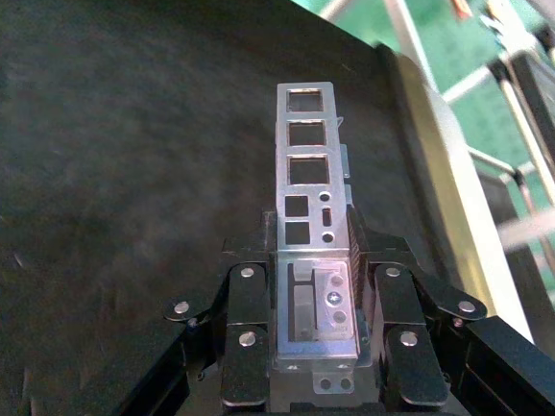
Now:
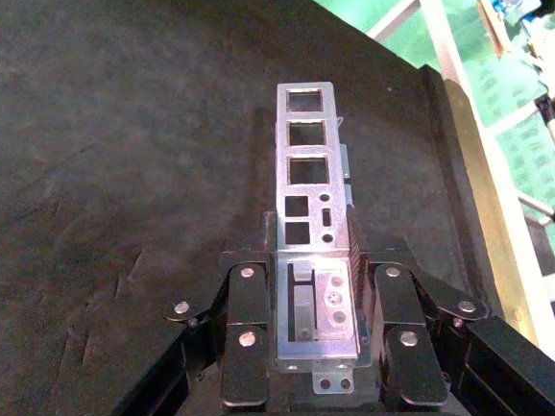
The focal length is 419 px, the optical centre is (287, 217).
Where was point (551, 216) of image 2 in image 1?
[512, 174]
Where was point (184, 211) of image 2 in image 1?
[178, 188]
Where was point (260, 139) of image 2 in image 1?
[236, 122]
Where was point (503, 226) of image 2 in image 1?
[453, 183]
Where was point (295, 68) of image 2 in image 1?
[260, 56]
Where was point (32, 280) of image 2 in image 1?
[65, 250]
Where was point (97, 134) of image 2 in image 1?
[99, 128]
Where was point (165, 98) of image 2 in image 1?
[151, 92]
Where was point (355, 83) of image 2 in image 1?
[316, 64]
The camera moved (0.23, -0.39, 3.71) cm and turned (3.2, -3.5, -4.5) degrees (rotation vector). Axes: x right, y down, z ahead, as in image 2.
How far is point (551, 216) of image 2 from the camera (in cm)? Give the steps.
Match in image 1: (512, 174)
Lens distortion: small
With the camera's turn undone = (512, 174) rotated by (-3.2, 3.5, 4.5) degrees = (547, 216)
Shift in x = 547 - 551 = -4 px, too small to triangulate
Estimated depth ≈ 153.2 cm
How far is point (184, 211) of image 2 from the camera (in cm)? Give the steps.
Match in image 1: (178, 188)
Lens distortion: small
With the camera's turn undone = (178, 188) rotated by (-3.2, 3.5, 4.5) degrees = (207, 204)
Shift in x = 207 - 184 = 23 px
Pixels from centre = 207 - 287 = -80 px
Depth = (focal length × move right - pixels from centre × move ahead) / shift = (419 × 0.23 - (-80) × 3.71) / 23 = (96.37 - (-296.8)) / 23 = 393.17 / 23 = 17.1 cm
